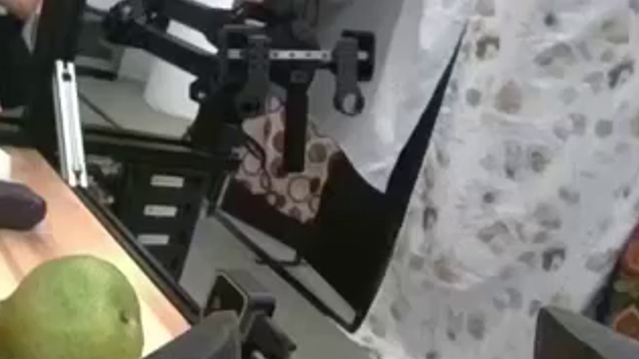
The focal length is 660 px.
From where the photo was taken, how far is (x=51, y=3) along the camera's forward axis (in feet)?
2.422

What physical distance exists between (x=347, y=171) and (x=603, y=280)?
117.2 cm

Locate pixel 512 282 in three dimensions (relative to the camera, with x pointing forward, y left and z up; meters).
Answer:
(2.343, -0.696, -0.375)

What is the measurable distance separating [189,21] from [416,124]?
6.318ft

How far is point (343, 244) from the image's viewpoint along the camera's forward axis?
287.2 cm

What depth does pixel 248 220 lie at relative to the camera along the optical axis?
10.835ft

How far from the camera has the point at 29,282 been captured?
365 mm

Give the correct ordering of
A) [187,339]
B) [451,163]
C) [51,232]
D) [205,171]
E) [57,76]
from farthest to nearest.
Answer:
1. [451,163]
2. [205,171]
3. [57,76]
4. [51,232]
5. [187,339]

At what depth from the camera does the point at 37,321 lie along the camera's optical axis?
350 mm

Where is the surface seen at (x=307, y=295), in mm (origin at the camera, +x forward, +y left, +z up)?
(2903, 53, -517)

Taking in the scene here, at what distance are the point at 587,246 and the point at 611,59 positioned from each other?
2.058 feet

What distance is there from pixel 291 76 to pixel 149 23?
0.191 meters

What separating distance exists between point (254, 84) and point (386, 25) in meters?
2.048

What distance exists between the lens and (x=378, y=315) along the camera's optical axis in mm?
2672

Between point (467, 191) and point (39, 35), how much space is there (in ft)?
6.373

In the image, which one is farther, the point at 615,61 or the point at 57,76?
the point at 615,61

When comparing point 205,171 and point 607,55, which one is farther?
point 607,55

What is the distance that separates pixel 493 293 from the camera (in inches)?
93.67

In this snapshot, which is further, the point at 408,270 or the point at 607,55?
the point at 408,270

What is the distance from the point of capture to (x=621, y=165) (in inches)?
84.89

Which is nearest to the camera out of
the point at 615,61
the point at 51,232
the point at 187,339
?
the point at 187,339

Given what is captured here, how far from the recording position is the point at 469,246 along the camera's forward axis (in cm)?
244.8

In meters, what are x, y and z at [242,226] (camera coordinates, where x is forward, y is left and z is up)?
(3.320, 0.387, -0.239)
